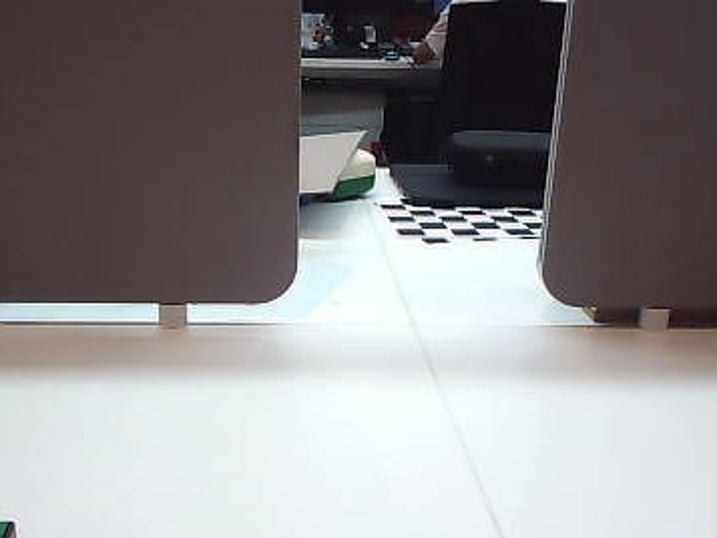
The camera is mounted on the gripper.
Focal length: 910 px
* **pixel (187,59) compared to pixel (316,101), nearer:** pixel (187,59)
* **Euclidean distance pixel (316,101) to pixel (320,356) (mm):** 2739
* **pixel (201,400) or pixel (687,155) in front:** pixel (201,400)
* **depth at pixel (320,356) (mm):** 684
